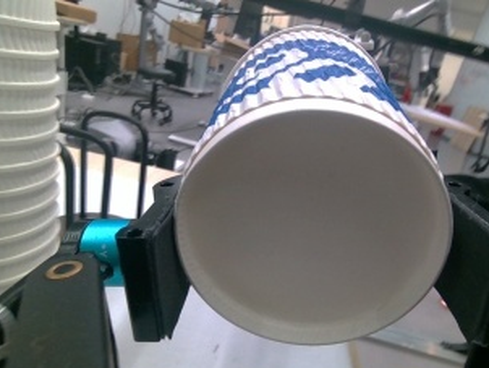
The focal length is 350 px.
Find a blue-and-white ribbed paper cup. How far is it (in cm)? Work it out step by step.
Location: (314, 211)
Opposite edges: (186, 270), (412, 128)
Span in pixels = √((412 - 186)² + (270 - 128)²) = 267 px
Physical span ≈ 5.9 cm
Distance = focal length · physical span / span in pixels = 350 · 5.9 / 267 = 7.7 cm
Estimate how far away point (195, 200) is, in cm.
7.7
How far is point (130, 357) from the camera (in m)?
0.25
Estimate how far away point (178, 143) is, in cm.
281.7
